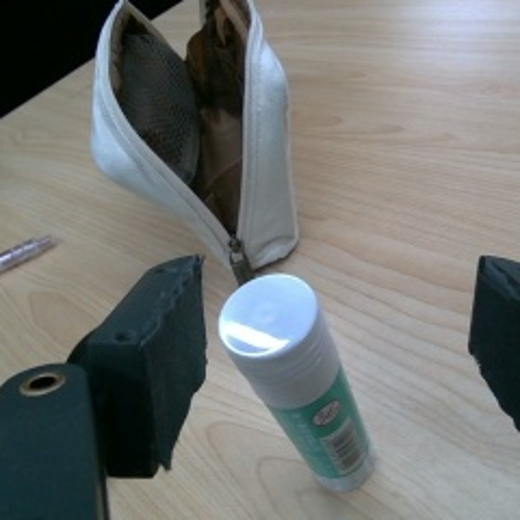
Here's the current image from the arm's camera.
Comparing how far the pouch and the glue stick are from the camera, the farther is the pouch.
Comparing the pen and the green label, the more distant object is the pen.
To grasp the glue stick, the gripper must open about 2.2 centimetres.
